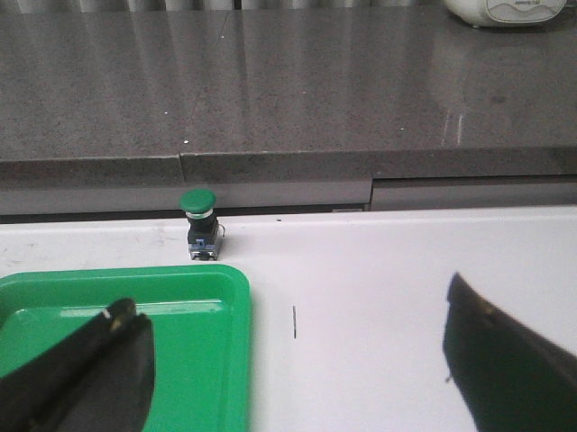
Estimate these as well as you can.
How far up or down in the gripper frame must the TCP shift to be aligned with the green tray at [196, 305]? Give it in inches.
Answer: Move 7.1 in down.
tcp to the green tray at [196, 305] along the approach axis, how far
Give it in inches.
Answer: Looks like 11.3 in.
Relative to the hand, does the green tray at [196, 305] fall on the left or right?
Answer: I'd say left.
